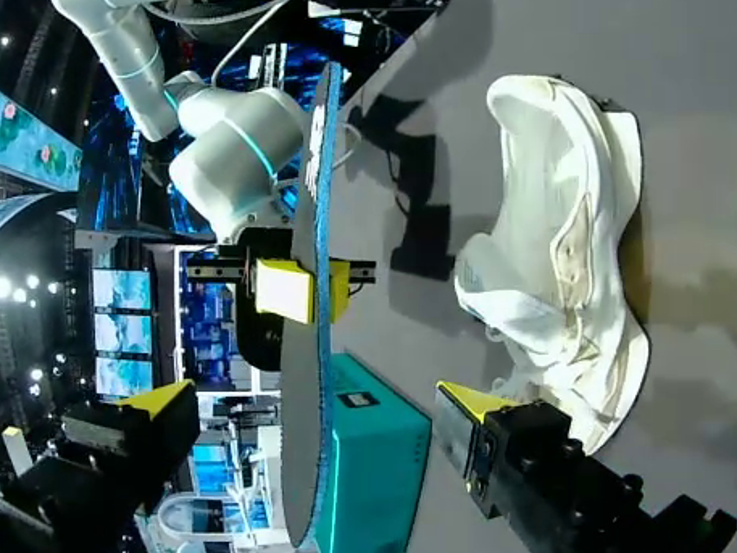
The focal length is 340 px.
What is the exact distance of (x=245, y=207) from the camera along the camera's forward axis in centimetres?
35.6

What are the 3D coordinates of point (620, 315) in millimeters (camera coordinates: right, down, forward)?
(161, 26, 173)

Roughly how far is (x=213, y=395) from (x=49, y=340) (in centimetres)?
337.9

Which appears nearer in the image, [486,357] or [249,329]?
[249,329]

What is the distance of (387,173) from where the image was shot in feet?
1.943

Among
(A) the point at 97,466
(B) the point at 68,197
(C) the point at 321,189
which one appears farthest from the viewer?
(B) the point at 68,197

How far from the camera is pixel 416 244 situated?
20.01 inches

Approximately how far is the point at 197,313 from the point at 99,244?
2345 millimetres

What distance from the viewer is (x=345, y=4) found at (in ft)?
3.872

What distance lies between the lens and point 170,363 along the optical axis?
553.2 centimetres

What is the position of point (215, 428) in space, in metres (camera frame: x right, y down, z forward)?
(-2.769, 2.866, 5.451)

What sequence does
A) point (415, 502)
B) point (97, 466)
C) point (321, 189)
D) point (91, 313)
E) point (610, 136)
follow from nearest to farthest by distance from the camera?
1. point (97, 466)
2. point (321, 189)
3. point (610, 136)
4. point (415, 502)
5. point (91, 313)

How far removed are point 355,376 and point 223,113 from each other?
49.3 cm

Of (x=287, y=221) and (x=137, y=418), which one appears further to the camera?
(x=287, y=221)

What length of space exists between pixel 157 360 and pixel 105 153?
4.965 meters

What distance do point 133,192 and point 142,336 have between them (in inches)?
183.79

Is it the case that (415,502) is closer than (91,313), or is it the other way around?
(415,502)

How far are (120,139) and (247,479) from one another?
205.03 inches

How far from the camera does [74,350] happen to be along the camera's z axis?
4617 mm

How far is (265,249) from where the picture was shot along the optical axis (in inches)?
8.91

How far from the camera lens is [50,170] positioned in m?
3.341

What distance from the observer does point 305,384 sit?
152mm

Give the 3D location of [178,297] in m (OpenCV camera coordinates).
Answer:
(-3.459, 0.410, 5.556)
